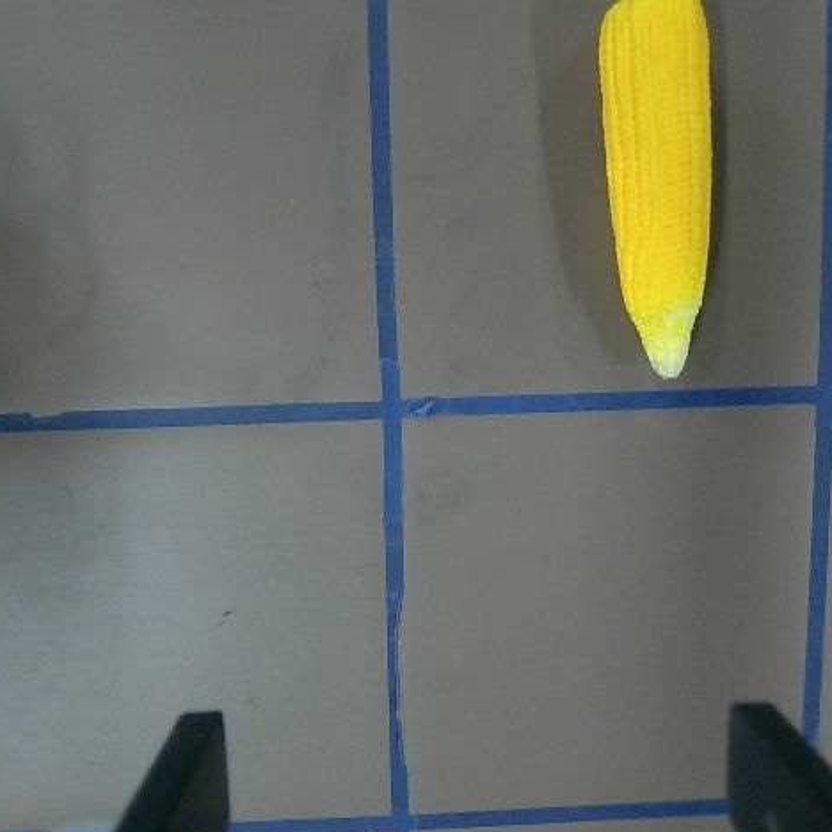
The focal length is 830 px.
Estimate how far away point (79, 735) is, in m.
0.461
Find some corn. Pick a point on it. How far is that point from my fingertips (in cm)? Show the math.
Where the fingertips would meet: pixel (471, 727), depth ≈ 16.0 cm
Corn: pixel (653, 40), depth ≈ 37.8 cm
Ahead = object depth - fingertip depth = 37.8 - 16.0 = 21.8 cm
Right of the fingertips ≈ 10.0 cm
Down from the fingertips ≈ -23.7 cm
Straight-line distance = √(ahead² + right² + down²) = √(21.8² + 10.0² + (-23.7)²) = 33.7 cm
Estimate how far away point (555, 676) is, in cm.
46.6
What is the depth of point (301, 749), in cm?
46.6
